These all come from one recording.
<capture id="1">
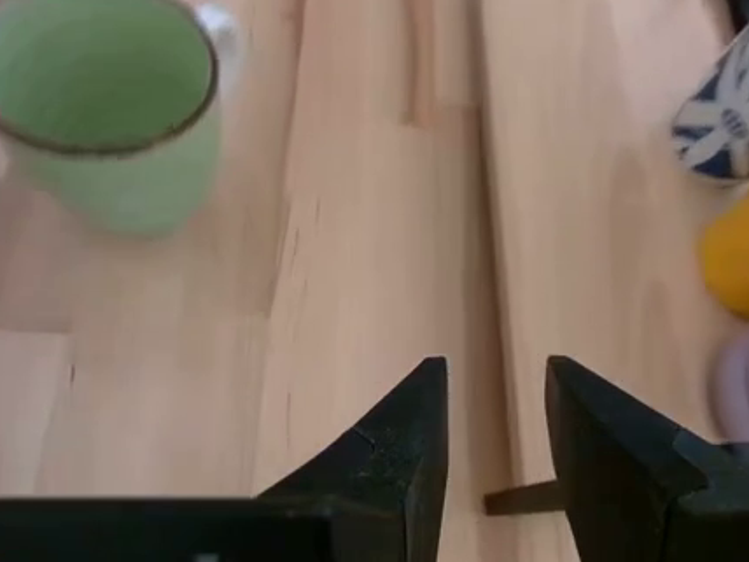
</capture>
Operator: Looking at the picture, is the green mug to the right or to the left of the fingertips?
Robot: left
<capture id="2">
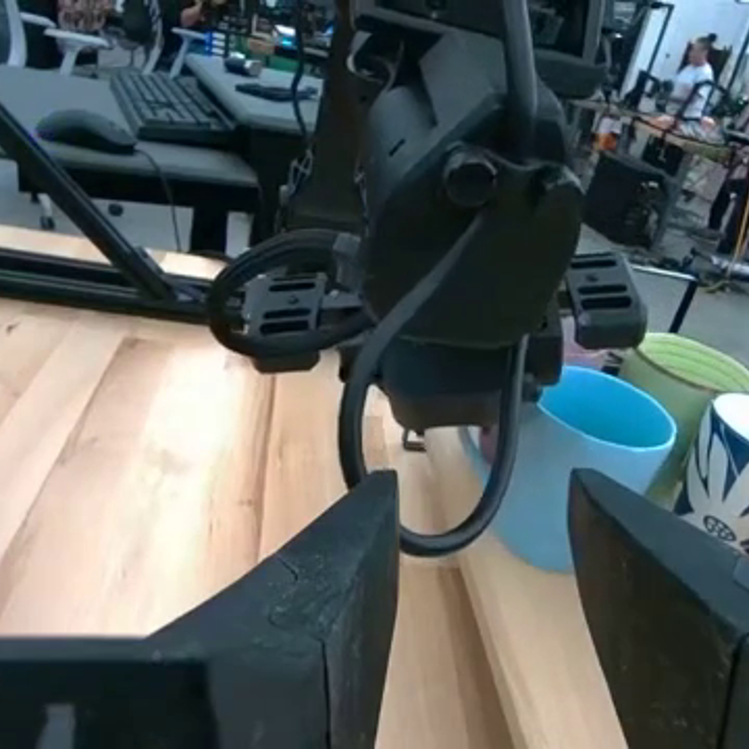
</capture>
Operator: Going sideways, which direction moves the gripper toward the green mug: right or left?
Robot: right
